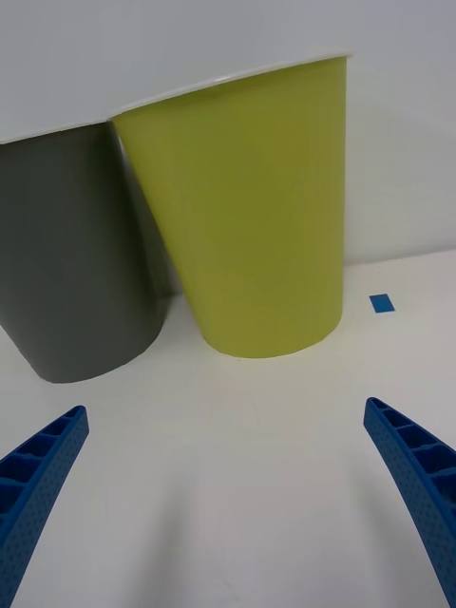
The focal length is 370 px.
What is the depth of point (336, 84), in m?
0.26
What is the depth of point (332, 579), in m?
0.18
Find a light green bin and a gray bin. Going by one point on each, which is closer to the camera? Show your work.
Light green bin: pixel (257, 210), depth ≈ 27.7 cm
Gray bin: pixel (77, 267), depth ≈ 33.2 cm
Comparison: 27.7 < 33.2
Closer to the camera: light green bin
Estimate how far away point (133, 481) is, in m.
0.26
